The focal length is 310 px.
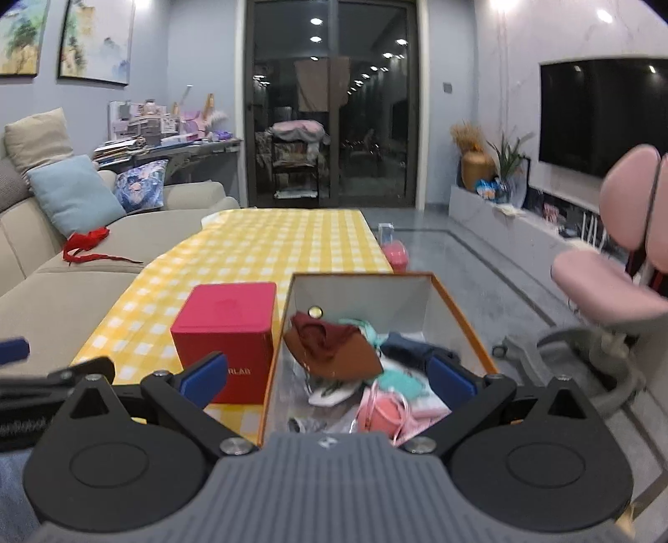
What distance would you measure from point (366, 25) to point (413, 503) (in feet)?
11.246

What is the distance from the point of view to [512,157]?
6.179 feet

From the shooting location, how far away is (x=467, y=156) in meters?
2.325

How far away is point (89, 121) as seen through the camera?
130.5 centimetres

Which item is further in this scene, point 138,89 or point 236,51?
point 236,51

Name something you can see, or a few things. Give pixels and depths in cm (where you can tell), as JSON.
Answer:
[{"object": "pink chair", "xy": [617, 272]}, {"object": "red cube box", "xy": [227, 341], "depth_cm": 32.5}, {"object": "yellow checked tablecloth", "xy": [250, 250], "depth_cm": 84.1}, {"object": "open orange-rimmed box", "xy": [439, 309], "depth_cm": 42.9}, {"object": "dark blue cloth", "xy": [413, 344], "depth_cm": 39.4}, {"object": "pink container", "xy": [395, 252]}]

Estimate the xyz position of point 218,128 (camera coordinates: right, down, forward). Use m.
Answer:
(-1.018, -1.402, 2.508)

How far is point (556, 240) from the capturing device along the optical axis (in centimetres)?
136.9

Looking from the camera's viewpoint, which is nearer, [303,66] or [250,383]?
[250,383]

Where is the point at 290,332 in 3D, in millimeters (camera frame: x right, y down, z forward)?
(-46, 60, 363)

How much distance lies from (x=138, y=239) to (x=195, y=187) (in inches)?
25.61

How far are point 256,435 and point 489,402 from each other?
325 mm

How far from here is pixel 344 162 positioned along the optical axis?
9.707 ft

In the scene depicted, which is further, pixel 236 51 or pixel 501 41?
pixel 236 51

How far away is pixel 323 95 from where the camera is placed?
102.73 inches

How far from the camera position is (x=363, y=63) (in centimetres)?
251.1

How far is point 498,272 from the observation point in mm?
1679

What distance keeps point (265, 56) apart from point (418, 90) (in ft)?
4.987
